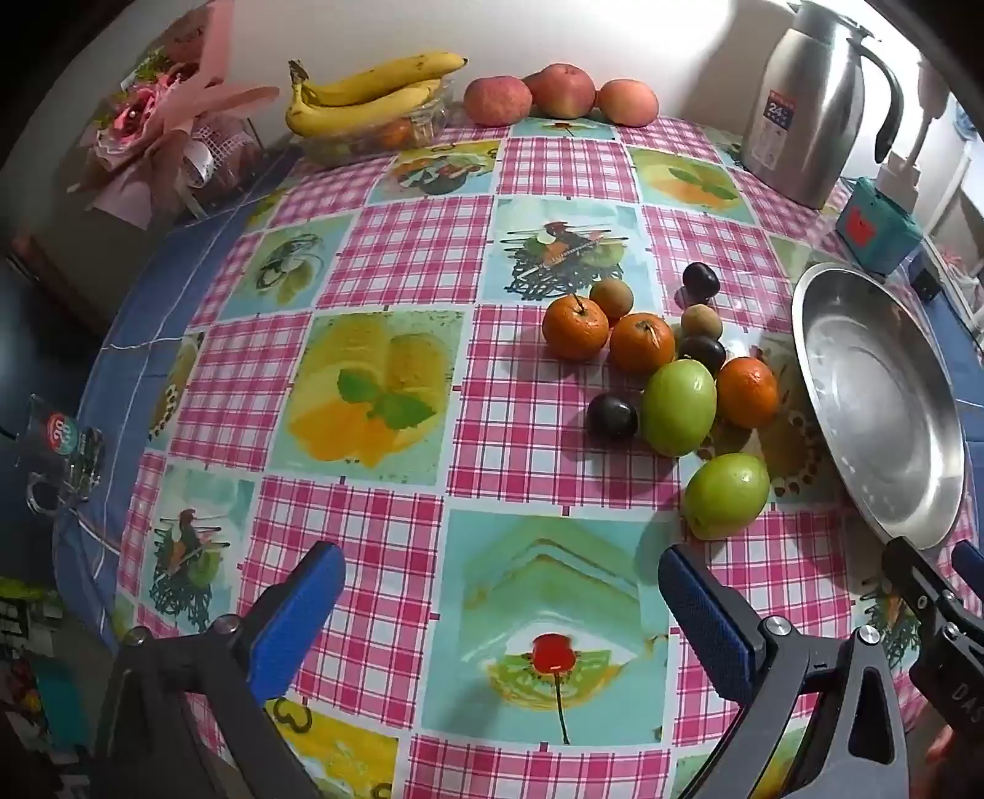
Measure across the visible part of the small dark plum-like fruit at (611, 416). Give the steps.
Real size ≈ 2.2 cm
Edge pixels: (606, 439), (617, 396)
Size in the image = √((617 - 606)² + (439 - 396)²) = 44 px
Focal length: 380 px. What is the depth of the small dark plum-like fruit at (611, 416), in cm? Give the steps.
Depth = focal length × real size / size in the image = 380 × 2.2 / 44 = 19.0 cm
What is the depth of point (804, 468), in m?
0.176
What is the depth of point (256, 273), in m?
0.279
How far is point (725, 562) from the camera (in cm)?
16.4
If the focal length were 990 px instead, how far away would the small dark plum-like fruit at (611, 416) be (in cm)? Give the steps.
Depth = focal length × real size / size in the image = 990 × 2.2 / 44 = 49.5 cm
